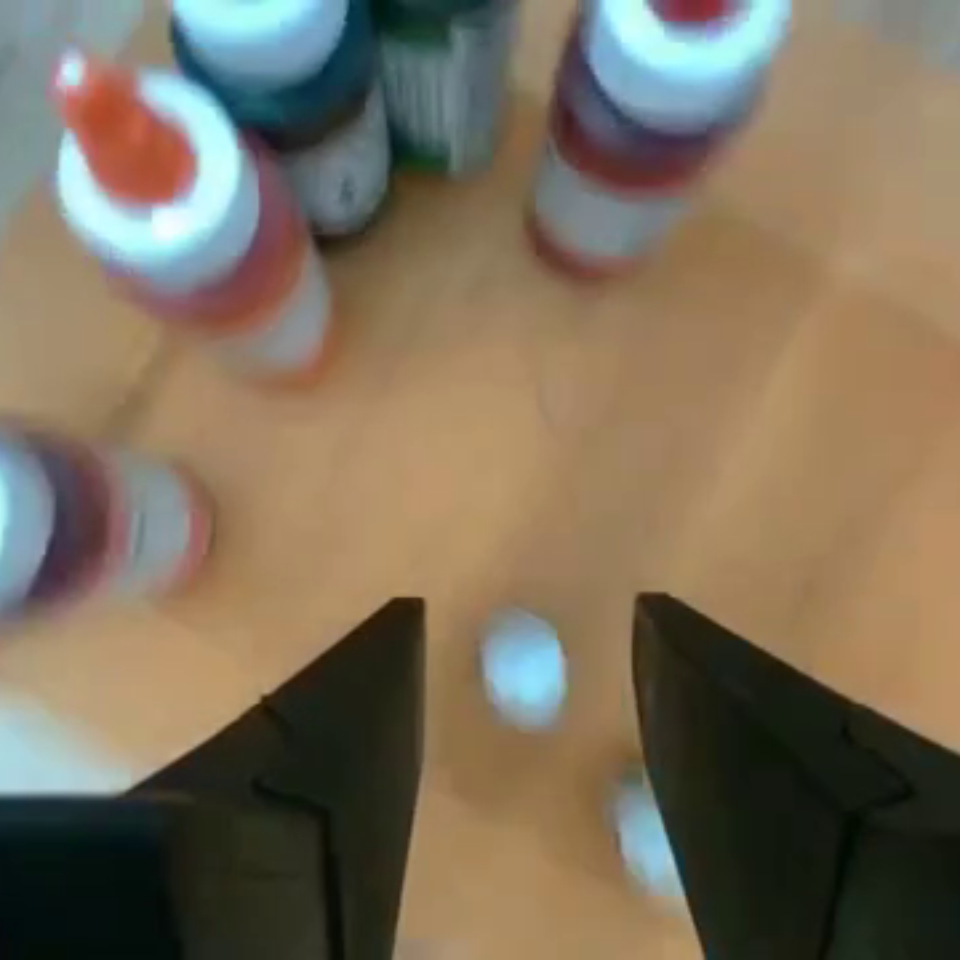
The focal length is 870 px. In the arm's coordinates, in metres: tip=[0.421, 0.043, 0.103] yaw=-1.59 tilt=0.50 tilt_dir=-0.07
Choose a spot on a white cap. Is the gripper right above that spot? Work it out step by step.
White cap: at (678, 70)
Where the gripper would land: (496, 633)
Error right in the picture ≈ 0.022 m
Error up in the picture ≈ 0.081 m
Picture right, in the arm's axes = (cos(yaw), sin(yaw)) = (cos(-1.59), sin(-1.59)) = (-0.019, -1.000)
Picture up, in the arm's axes = (-sin(yaw), cos(yaw)) = (1.000, -0.019)
Move = error right × picture right + error up × picture up = 0.022 × (-0.019, -1.000) + 0.081 × (1.000, -0.019) = (0.081, -0.024) m
New position = tip + move = (0.421, 0.043) + (0.081, -0.024) = (0.502, 0.019) m
Length of the move = √(0.081² + (-0.024)²) = 0.084 m
Lined up (within 0.02 m)? 0.084 ≥ 0.02, so no
